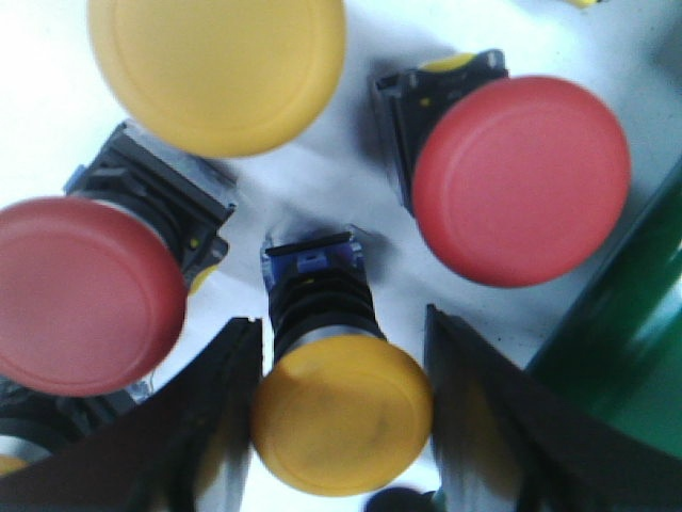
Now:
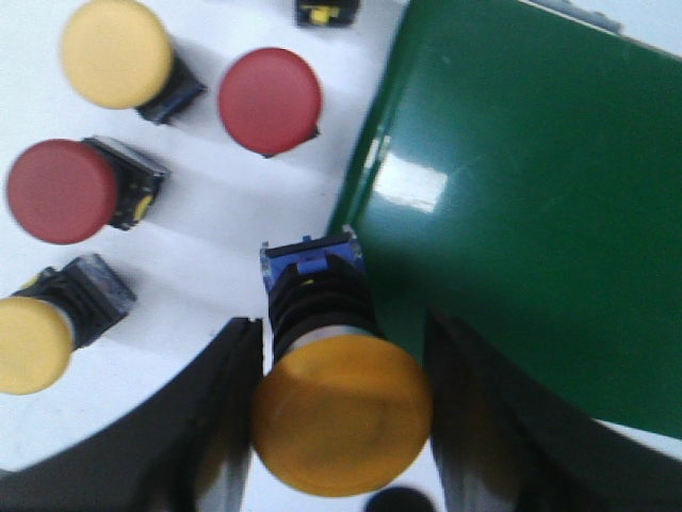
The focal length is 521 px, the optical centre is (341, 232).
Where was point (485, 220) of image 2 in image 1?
out of view
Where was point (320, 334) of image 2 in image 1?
moved
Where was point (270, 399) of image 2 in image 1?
on the gripper
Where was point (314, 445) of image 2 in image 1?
moved
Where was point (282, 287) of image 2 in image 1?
on the gripper
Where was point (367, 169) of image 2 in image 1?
[647, 326]
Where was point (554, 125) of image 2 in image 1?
out of view
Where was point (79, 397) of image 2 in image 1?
hidden
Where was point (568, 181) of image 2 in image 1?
out of view
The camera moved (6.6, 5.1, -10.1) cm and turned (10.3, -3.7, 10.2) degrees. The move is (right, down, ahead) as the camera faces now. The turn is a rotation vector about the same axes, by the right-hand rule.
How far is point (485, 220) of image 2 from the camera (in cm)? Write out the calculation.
Match in image 1: out of view, so can't triangulate
Estimated depth ≈ 20.8 cm
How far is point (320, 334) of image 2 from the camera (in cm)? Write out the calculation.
Match in image 1: it moved, so can't triangulate
Estimated depth ≈ 11.4 cm
